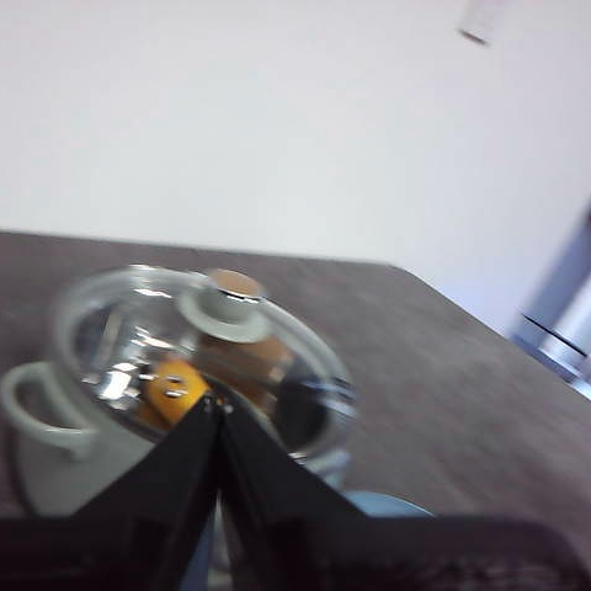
### Cropping steadily from the left border, which object starts losing pixels first: the steamer near (74,457) or the yellow-orange corn near (174,388)?
The steamer

### Swiping on a touchscreen showing this image from the yellow-orange corn near (174,388) straight over to the steamer near (74,457), would the swipe go right or left?
Left

